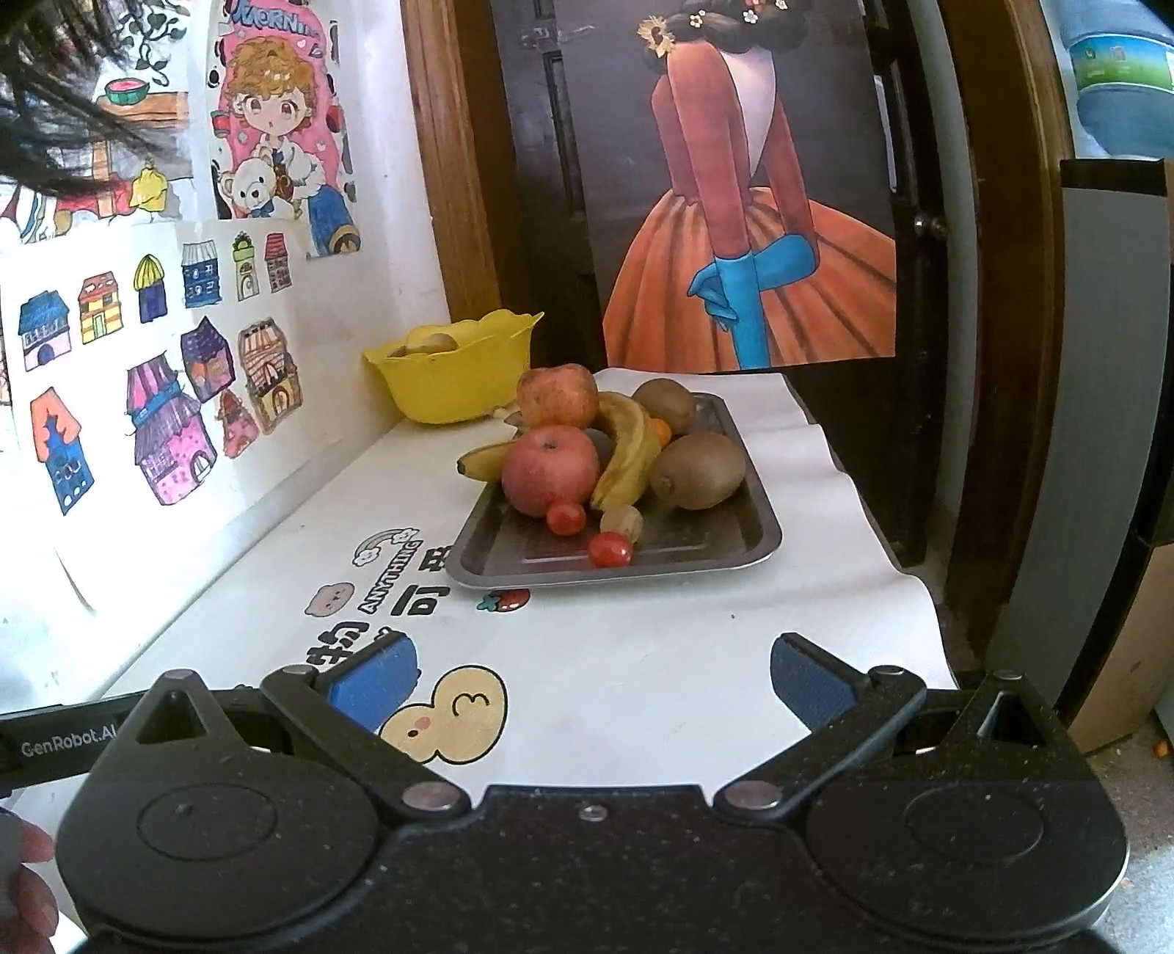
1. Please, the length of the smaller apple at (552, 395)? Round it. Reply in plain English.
6 cm.
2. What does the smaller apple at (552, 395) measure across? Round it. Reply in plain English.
I'd put it at 4 cm.
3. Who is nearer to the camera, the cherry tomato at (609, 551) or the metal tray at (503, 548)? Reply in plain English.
The cherry tomato, I think.
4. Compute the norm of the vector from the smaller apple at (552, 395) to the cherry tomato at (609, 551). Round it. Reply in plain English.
Looks like 15 cm.
